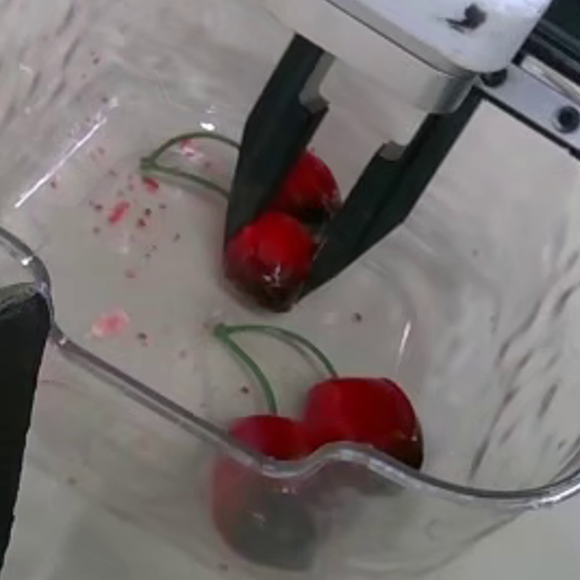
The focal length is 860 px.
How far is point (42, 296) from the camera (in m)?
0.098
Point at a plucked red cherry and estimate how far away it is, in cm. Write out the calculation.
Pixel: (270, 253)
Opposite edges: (247, 291), (297, 220)
Apparent span = sqrt((297 - 247)**2 + (291 - 220)**2) = 87 px
Physical span ~ 2.4 cm
Depth = focal length * physical span / apparent span = 860 * 2.4 / 87 = 23.7 cm
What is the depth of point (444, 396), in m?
0.239
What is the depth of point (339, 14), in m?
0.143
